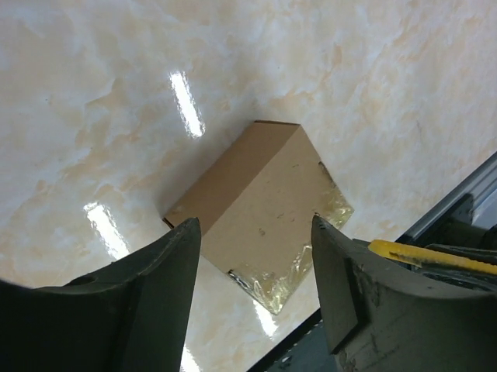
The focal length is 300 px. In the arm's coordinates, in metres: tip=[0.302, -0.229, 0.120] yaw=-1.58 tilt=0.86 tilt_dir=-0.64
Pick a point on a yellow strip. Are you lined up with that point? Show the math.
Yellow strip: pixel (416, 256)
Going straight down, the gripper lands at: (178, 187)
Error right in the picture ≈ 0.153 m
Error up in the picture ≈ -0.056 m
Picture right, in the arm's axes = (cos(yaw), sin(yaw)) = (cos(-1.58), sin(-1.58)) = (-0.009, -1.000)
Picture up, in the arm's axes = (-sin(yaw), cos(yaw)) = (1.000, -0.009)
Move = error right × picture right + error up × picture up = 0.153 × (-0.009, -1.000) + (-0.056) × (1.000, -0.009) = (-0.057, -0.152) m
Goal = tip + move = (0.302, -0.229) + (-0.057, -0.152) = (0.245, -0.381) m
Length of the move = √((-0.057)² + (-0.152)²) = 0.162 m
Lined up (within 0.02 m)? 0.162 ≥ 0.02, so no
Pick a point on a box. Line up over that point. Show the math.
Box: pixel (256, 201)
Going straight down, the gripper lands at: (178, 187)
Error right in the picture ≈ 0.034 m
Error up in the picture ≈ -0.004 m
Picture right, in the arm's axes = (cos(yaw), sin(yaw)) = (cos(-1.58), sin(-1.58)) = (-0.009, -1.000)
Picture up, in the arm's axes = (-sin(yaw), cos(yaw)) = (1.000, -0.009)
Move = error right × picture right + error up × picture up = 0.034 × (-0.009, -1.000) + (-0.004) × (1.000, -0.009) = (-0.004, -0.034) m
Goal = tip + move = (0.302, -0.229) + (-0.004, -0.034) = (0.298, -0.263) m
Length of the move = √((-0.004)² + (-0.034)²) = 0.034 m
Lined up before the move (within 0.02 m)? 0.034 ≥ 0.02, so no
